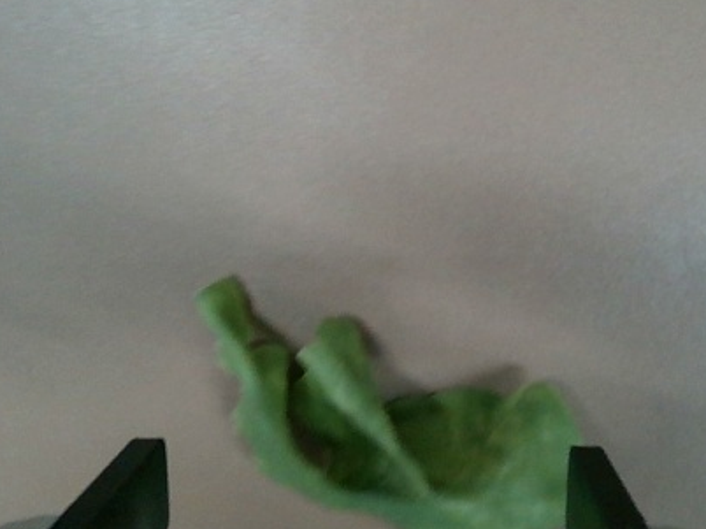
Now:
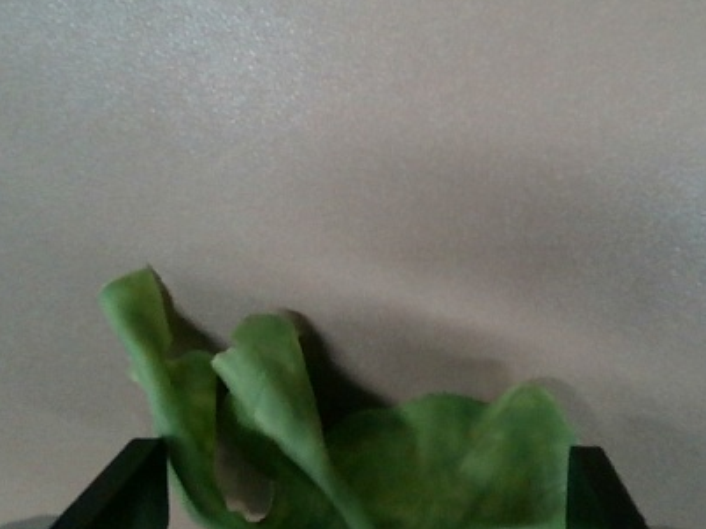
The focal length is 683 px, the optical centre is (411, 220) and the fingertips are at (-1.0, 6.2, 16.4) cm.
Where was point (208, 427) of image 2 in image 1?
[280, 404]
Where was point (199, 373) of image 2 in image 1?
[276, 361]
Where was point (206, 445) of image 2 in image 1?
[279, 417]
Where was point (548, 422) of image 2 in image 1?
[555, 414]
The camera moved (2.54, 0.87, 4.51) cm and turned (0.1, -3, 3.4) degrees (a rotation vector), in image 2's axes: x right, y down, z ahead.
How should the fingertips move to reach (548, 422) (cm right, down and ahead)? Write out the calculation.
In image 1: (555, 414)
Lens distortion: small
Without the rotation = (555, 414) rotated by (-0.1, 3, -3.4) degrees = (604, 408)
Parallax in x = 604 − 548 = 56 px
Pixels from centre = 604 − 411 = 193 px
Depth = (focal length × move right − pixels from centre × move ahead) ÷ parallax = (683 × 2.54 − 193 × 4.51) ÷ 56 = (1734.82 − 870.43) ÷ 56 = 864.39 ÷ 56 = 15.4 cm
Right of the camera = (x − centre x) × depth ÷ focal length = (548 − 411) × 15.4 ÷ 683 = 3.1 cm
Down from the camera = (y − centre y) × depth ÷ focal length = (422 − 220) × 15.4 ÷ 683 = 4.6 cm
Offset = (right, down, depth) − fingertips = (3.1, 4.6, 15.4) − (-1.0, 6.2, 16.4) = (4.1, -1.6, -1.0) cm
Would the fingertips close on that exact spot? maybe
